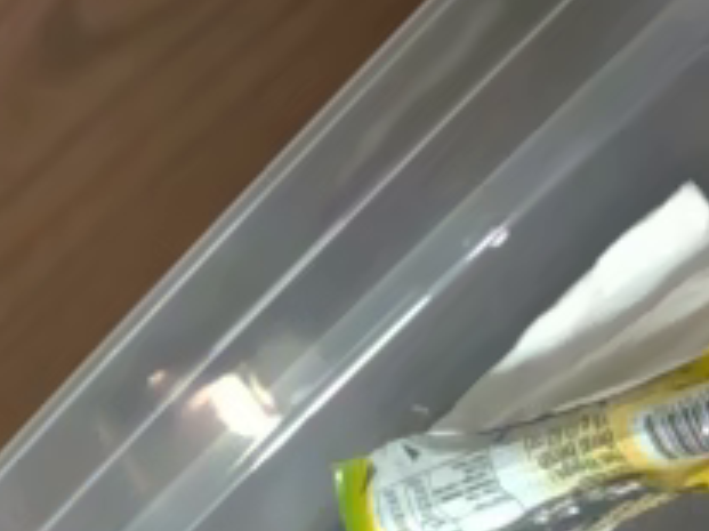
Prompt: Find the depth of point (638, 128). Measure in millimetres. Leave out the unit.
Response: 319

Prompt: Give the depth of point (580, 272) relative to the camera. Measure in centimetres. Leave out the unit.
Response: 31.7

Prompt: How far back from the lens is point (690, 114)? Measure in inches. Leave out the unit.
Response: 12.3

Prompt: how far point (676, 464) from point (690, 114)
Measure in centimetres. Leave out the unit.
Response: 11.4

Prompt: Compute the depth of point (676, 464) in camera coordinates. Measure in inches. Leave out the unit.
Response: 9.4

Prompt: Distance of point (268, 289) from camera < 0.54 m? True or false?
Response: True

